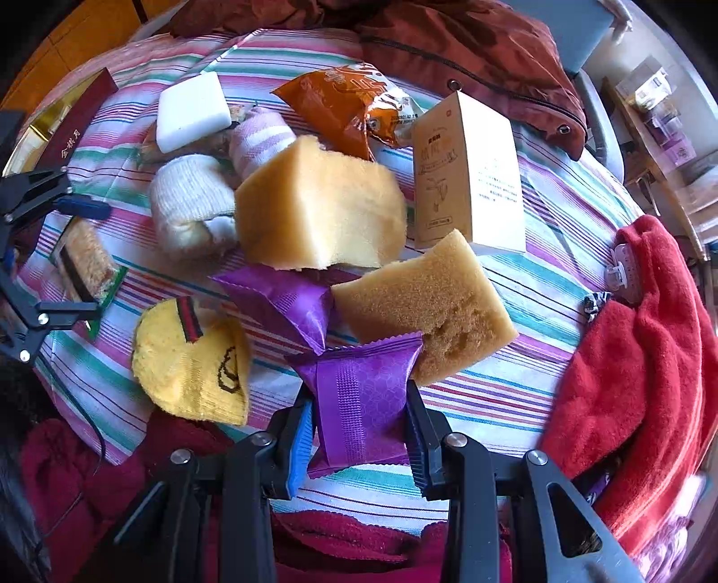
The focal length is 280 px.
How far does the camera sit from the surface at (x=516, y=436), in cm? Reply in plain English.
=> From the lens, the surface at (x=516, y=436) is about 20.4 centimeters away.
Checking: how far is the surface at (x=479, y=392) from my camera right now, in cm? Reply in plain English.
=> The distance between the lens and the surface at (x=479, y=392) is 20.6 centimeters.
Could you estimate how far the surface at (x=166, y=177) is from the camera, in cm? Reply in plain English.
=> Looking through the camera, the surface at (x=166, y=177) is about 16.0 centimeters away.
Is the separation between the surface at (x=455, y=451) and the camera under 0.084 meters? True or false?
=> True.
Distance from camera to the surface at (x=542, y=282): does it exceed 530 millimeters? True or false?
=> False.
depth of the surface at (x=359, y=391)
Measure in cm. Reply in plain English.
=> The z-distance from the camera to the surface at (x=359, y=391) is 9.4 centimeters.
